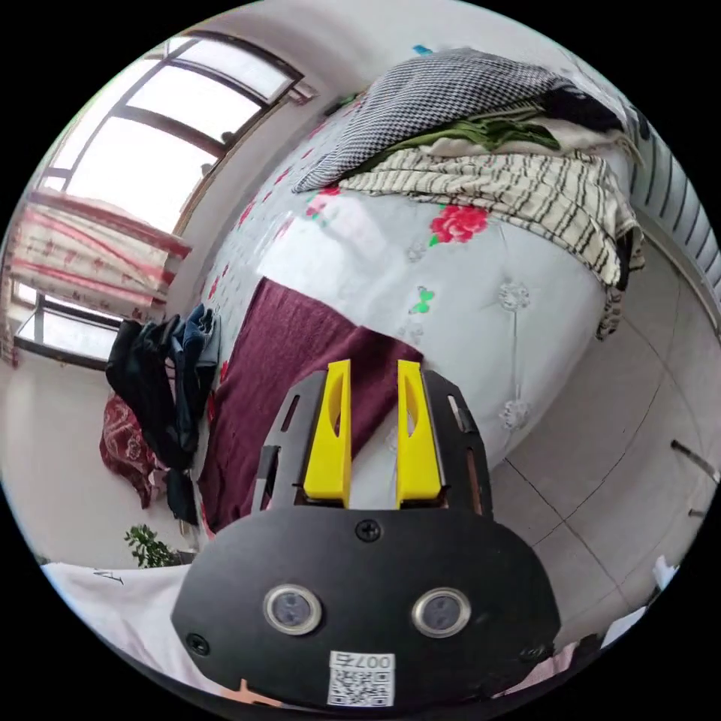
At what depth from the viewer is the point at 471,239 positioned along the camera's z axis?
206 mm

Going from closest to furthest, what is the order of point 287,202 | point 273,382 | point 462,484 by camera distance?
1. point 462,484
2. point 273,382
3. point 287,202

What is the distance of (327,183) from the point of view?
42.6cm

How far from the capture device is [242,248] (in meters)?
0.791

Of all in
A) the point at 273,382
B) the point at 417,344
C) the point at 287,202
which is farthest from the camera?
the point at 287,202

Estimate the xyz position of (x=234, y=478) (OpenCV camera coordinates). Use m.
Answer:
(-0.323, 0.276, 0.435)

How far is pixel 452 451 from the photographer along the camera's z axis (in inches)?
2.72

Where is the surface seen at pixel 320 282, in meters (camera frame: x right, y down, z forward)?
(-0.076, -0.151, 0.353)

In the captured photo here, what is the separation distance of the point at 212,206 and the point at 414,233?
6.096ft

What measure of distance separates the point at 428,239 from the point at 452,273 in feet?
0.226

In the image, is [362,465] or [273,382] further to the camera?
[273,382]

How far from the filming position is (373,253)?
0.294 metres

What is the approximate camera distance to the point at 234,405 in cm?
47.0

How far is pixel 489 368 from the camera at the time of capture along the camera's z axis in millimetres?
175

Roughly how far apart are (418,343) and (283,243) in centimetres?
51.2

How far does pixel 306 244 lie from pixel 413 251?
0.949ft

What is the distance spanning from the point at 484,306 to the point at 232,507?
0.684m

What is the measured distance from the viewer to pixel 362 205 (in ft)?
1.120

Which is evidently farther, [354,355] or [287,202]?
[287,202]

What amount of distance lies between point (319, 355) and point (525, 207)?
0.326 metres

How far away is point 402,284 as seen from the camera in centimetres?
25.2

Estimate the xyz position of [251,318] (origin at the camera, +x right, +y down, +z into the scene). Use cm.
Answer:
(-29.4, -13.0, 50.3)

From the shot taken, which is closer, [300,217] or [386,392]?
[386,392]
